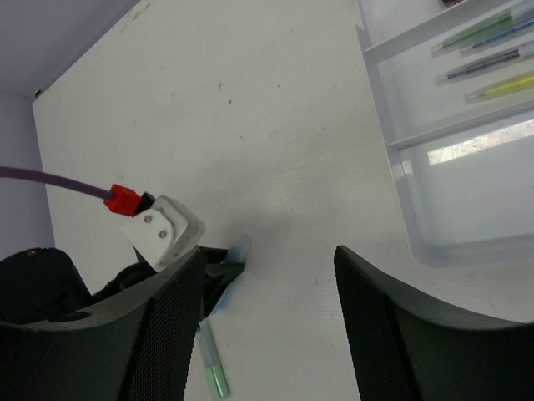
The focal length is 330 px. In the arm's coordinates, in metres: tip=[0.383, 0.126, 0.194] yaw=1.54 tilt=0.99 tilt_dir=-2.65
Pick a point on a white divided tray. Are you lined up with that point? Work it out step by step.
White divided tray: pixel (402, 159)
Where the gripper would land, going straight down: (393, 215)
Gap right in the picture ≈ 0.006 m
Gap up in the picture ≈ 0.049 m
Picture right, in the arm's axes = (cos(yaw), sin(yaw)) = (cos(1.54), sin(1.54)) = (0.031, 1.000)
Picture up, in the arm's axes = (-sin(yaw), cos(yaw)) = (-1.000, 0.031)
Move = gap right * picture right + gap up * picture up = 0.006 * (0.031, 1.000) + 0.049 * (-1.000, 0.031) = (-0.049, 0.008) m
Target = tip + move = (0.383, 0.126) + (-0.049, 0.008) = (0.334, 0.134) m
Distance to move = sqrt((-0.049)^2 + 0.008^2) = 0.050 m
Lined up (within 0.02 m)? 0.050 >= 0.02, so no
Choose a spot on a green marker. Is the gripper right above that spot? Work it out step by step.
Green marker: pixel (212, 373)
Where the gripper would land, going straight down: (393, 215)
Gap right in the picture ≈ -0.224 m
Gap up in the picture ≈ -0.222 m
Picture right, in the arm's axes = (cos(yaw), sin(yaw)) = (cos(1.54), sin(1.54)) = (0.031, 1.000)
Picture up, in the arm's axes = (-sin(yaw), cos(yaw)) = (-1.000, 0.031)
Move = gap right * picture right + gap up * picture up = -0.224 * (0.031, 1.000) + (-0.222) * (-1.000, 0.031) = (0.215, -0.231) m
Target = tip + move = (0.383, 0.126) + (0.215, -0.231) = (0.598, -0.105) m
Distance to move = sqrt(0.215^2 + (-0.231)^2) = 0.316 m
Lined up (within 0.02 m)? 0.316 >= 0.02, so no
